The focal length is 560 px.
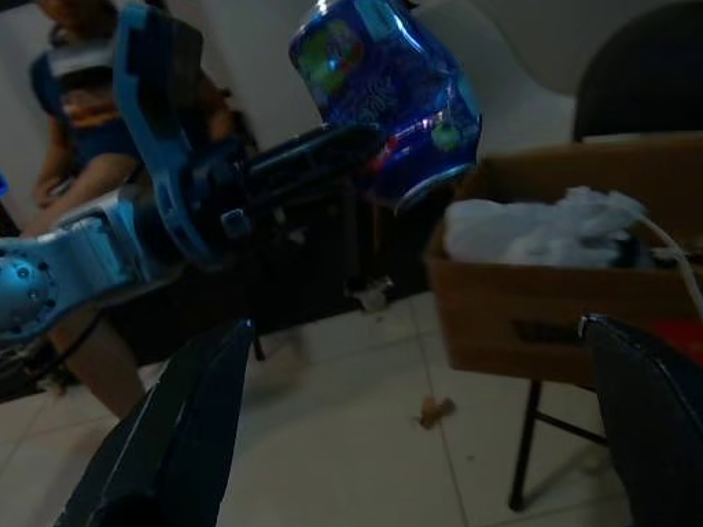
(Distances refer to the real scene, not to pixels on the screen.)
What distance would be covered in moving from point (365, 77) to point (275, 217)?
0.285 feet

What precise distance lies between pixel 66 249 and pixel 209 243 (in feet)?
0.238

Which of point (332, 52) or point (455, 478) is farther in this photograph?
point (455, 478)

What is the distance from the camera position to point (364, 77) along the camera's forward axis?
0.288m

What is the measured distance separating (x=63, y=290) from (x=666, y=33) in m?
0.847

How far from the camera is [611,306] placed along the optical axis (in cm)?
54.6

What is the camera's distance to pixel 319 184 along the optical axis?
0.274 m

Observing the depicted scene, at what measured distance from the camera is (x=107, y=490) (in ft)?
0.223

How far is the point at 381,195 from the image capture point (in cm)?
29.6

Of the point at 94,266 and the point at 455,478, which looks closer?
the point at 94,266

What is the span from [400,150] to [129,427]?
0.226 m

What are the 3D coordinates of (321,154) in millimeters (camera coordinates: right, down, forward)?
(-14, -52, 266)

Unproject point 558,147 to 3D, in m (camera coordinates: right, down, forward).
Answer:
(0.301, -0.169, 0.795)

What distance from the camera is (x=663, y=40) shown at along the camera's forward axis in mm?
778

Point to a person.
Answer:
(81, 139)

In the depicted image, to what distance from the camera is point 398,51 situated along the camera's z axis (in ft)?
0.926

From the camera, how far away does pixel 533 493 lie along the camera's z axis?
3.019 ft

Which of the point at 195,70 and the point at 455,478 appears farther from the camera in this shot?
the point at 455,478
